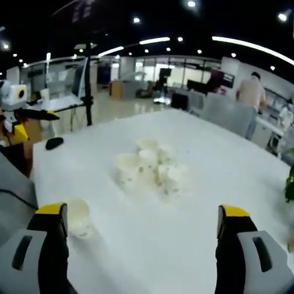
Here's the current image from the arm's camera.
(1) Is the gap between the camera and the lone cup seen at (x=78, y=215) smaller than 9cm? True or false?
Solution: false
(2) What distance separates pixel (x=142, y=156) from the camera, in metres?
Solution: about 0.355m
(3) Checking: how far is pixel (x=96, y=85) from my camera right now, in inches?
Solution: about 207.5in
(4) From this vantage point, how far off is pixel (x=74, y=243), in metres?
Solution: about 0.187m
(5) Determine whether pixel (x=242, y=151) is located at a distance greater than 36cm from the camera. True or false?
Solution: true
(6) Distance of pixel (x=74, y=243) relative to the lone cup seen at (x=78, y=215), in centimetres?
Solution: about 8.9cm
